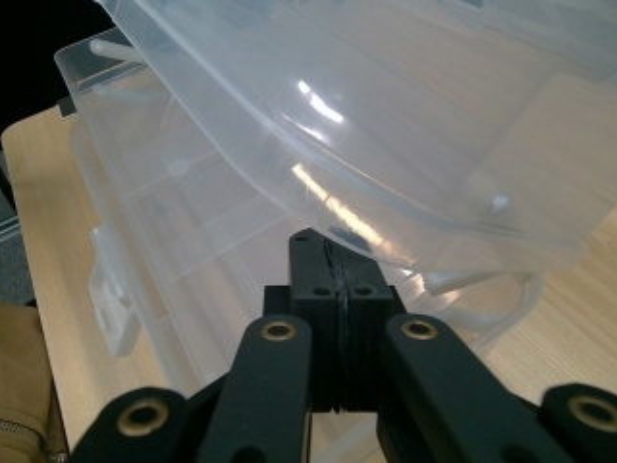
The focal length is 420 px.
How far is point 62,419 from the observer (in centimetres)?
30.9

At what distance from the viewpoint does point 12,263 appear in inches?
46.47

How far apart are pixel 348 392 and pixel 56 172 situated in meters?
0.487

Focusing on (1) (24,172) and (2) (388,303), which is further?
(1) (24,172)

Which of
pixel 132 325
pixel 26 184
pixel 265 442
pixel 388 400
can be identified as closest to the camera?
pixel 265 442

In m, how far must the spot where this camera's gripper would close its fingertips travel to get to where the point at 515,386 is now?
0.226

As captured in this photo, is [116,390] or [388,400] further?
[116,390]

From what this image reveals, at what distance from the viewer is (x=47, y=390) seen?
299 mm

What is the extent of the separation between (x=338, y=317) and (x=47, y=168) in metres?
0.497

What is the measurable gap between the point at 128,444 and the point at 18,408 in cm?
29.0

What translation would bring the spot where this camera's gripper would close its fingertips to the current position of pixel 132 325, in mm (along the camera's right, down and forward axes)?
(-108, 49, 130)

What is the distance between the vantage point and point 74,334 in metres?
0.329

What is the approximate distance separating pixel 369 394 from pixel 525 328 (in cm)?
25.9

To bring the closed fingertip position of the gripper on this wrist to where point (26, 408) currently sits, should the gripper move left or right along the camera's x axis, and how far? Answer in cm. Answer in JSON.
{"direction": "left", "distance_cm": 19.3}

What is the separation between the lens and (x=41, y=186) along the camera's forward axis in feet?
1.468

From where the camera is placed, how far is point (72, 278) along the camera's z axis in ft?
1.195

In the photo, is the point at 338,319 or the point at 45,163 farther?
the point at 45,163

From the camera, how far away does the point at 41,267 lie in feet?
1.234

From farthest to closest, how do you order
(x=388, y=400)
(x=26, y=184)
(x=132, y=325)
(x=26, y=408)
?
(x=26, y=184), (x=26, y=408), (x=132, y=325), (x=388, y=400)

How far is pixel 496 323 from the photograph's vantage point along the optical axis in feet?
0.963

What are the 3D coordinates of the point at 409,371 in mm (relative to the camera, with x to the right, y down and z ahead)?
(15, 20, 61)

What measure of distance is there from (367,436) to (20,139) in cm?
52.7

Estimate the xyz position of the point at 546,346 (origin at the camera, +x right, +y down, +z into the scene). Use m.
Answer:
(0.160, 0.077, 0.288)

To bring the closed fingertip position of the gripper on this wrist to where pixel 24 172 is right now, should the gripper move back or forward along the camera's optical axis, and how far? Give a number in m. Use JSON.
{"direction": "forward", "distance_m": 0.354}

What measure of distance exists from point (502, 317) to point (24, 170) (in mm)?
511

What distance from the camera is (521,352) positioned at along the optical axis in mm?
287

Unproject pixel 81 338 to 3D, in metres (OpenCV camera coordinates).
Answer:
(-0.181, 0.085, 0.326)
